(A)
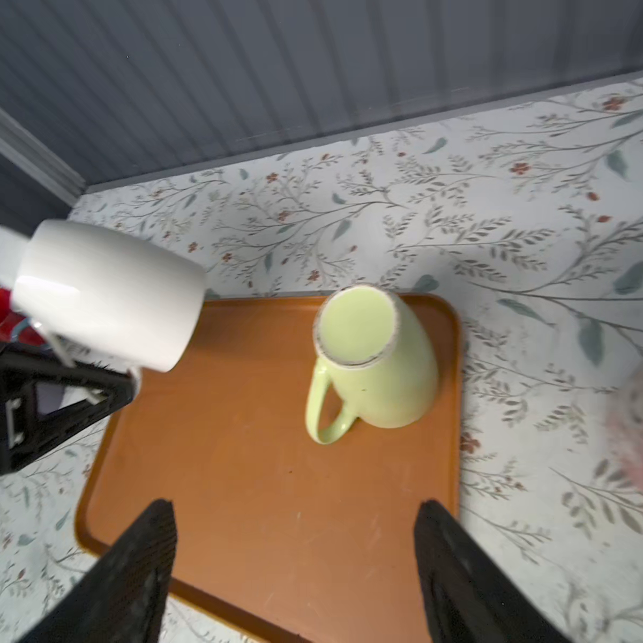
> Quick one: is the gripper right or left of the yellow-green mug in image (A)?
Left.
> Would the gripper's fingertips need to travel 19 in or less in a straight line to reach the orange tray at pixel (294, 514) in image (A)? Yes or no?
Yes.
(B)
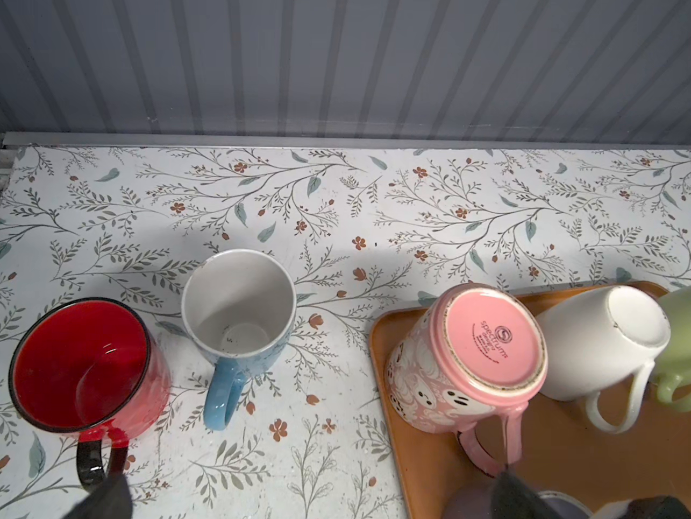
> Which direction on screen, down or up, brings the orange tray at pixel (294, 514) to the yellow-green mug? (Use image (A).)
Up.
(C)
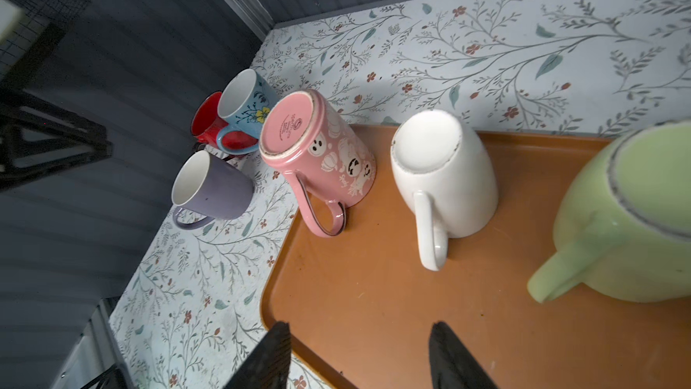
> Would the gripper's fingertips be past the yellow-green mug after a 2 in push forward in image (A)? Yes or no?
No.
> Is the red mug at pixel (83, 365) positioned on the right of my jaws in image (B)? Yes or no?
No.
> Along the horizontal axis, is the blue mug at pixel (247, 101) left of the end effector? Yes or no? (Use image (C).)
Yes.
